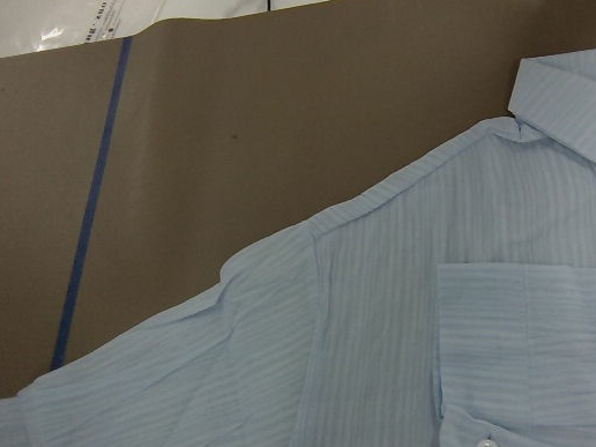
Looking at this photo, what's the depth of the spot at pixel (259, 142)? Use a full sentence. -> The spot at pixel (259, 142) appears at a camera distance of 404 mm.
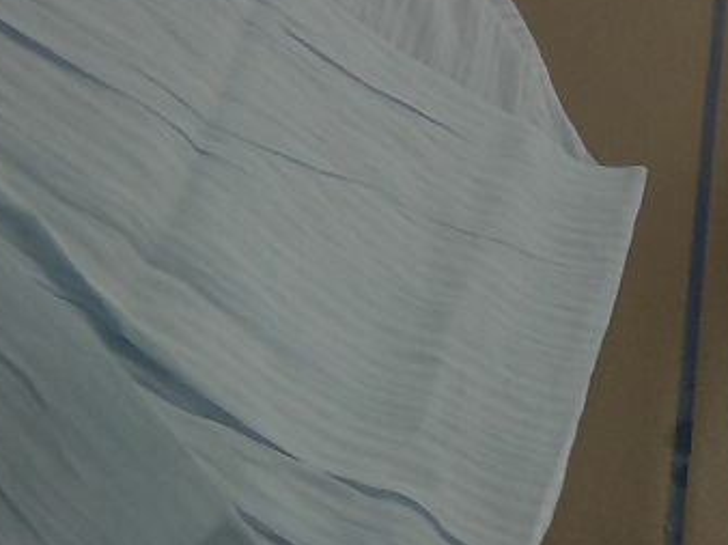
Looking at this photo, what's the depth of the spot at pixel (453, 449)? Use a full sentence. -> The spot at pixel (453, 449) appears at a camera distance of 273 mm.
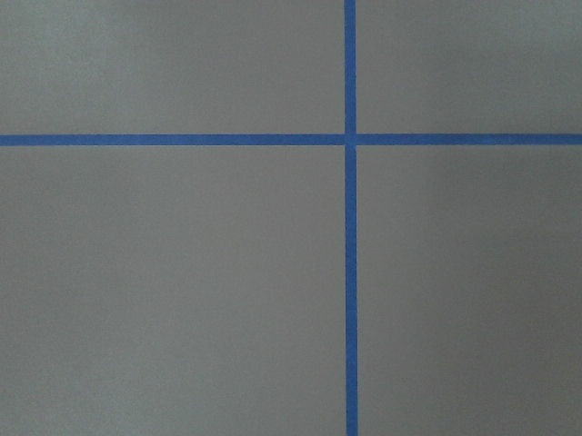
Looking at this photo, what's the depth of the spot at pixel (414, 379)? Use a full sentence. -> The spot at pixel (414, 379) appears at a camera distance of 360 mm.
